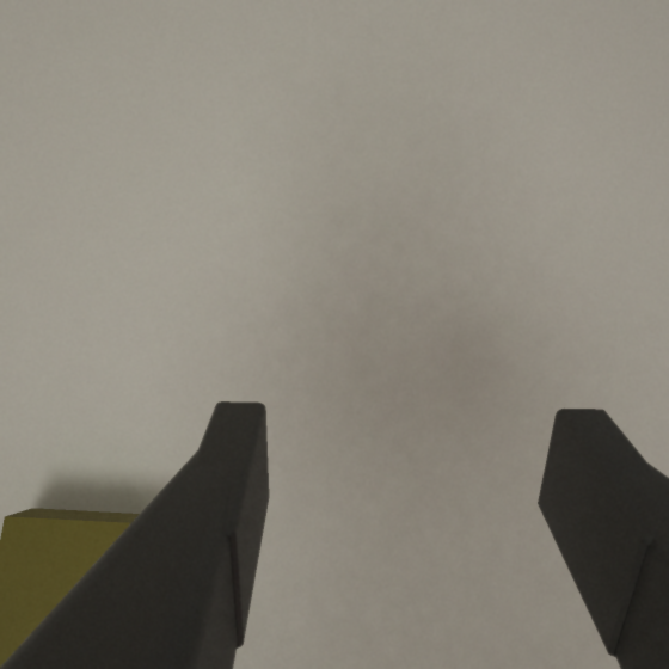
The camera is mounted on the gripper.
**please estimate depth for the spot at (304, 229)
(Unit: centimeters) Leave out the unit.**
20.9

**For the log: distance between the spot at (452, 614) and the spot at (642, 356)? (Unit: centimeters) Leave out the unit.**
12.3

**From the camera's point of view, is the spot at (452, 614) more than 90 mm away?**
Yep

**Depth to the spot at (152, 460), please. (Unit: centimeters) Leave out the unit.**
18.5

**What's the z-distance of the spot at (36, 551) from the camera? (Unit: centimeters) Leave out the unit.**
15.4

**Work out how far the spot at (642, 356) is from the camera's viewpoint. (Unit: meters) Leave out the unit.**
0.223

